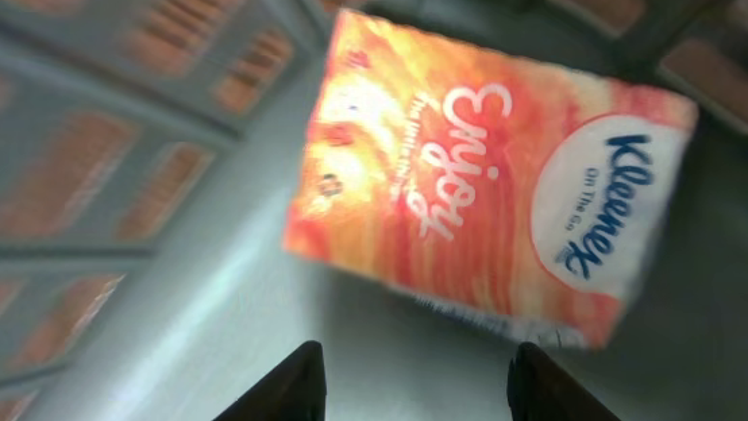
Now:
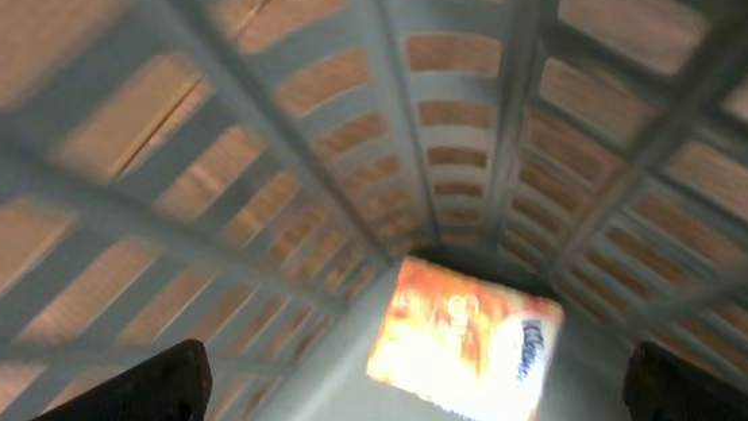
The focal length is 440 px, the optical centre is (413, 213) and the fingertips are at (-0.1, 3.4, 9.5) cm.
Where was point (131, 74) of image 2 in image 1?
out of view
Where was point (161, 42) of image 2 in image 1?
out of view
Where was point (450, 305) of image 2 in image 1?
[448, 110]
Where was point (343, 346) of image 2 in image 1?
[239, 214]
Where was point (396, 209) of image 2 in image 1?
out of view
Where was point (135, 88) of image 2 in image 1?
out of view
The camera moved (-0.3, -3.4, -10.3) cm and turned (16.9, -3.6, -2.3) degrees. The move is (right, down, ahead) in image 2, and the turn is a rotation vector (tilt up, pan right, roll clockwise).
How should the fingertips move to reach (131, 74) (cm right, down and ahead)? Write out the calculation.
Same point in image 1: out of view, so can't triangulate
Depth ≈ 7.7 cm
Right of the camera = (x − centre x) × depth / focal length = (131 − 413) × 7.7 / 440 = -4.9 cm
Down from the camera = (y − centre y) × depth / focal length = (74 − 213) × 7.7 / 440 = -2.4 cm
Offset = (right, down, depth) − fingertips = (-4.9, -2.4, 7.7) − (-0.1, 3.4, 9.5) = (-4.8, -5.8, -1.8) cm
Between the fingers? no
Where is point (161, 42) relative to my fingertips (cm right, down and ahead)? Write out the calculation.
Same point in image 1: out of view, so can't triangulate
Depth ≈ 7.7 cm
Right of the camera = (x − centre x) × depth / focal length = (161 − 413) × 7.7 / 440 = -4.4 cm
Down from the camera = (y − centre y) × depth / focal length = (42 − 213) × 7.7 / 440 = -3.0 cm
Offset = (right, down, depth) − fingertips = (-4.4, -3.0, 7.7) − (-0.1, 3.4, 9.5) = (-4.3, -6.4, -1.8) cm
Between the fingers? no
